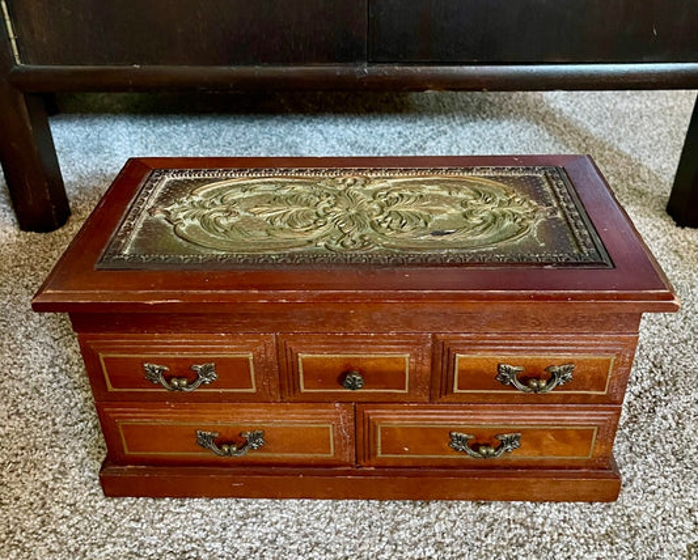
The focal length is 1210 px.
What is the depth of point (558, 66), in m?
0.832
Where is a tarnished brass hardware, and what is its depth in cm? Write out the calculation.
Position in the image: (534, 384)
Opposite edges: (496, 377), (571, 377)
Apparent size = 571 - 496 = 75 px
True size ≈ 3.8 cm
Depth = focal length · true size / apparent size = 1210 · 3.8 / 75 = 61.3 cm
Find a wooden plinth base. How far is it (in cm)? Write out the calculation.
Position in the image: (363, 482)
Opposite edges: (104, 482), (618, 486)
Apparent size = √((618 - 104)² + (486 - 482)²) = 514 px
True size ≈ 27.8 cm
Depth = focal length · true size / apparent size = 1210 · 27.8 / 514 = 65.4 cm
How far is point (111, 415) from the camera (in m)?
0.641
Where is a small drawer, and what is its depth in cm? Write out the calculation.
Position in the image: (485, 436)
Opposite edges: (356, 436), (613, 436)
Apparent size = 613 - 356 = 257 px
True size ≈ 13.5 cm
Depth = focal length · true size / apparent size = 1210 · 13.5 / 257 = 63.6 cm
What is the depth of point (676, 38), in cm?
81.7
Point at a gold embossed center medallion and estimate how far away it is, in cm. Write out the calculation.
Position in the image: (355, 219)
Opposite edges: (123, 223), (583, 215)
Apparent size = √((583 - 123)² + (223 - 215)²) = 460 px
True size ≈ 25.1 cm
Depth = focal length · true size / apparent size = 1210 · 25.1 / 460 = 66.0 cm
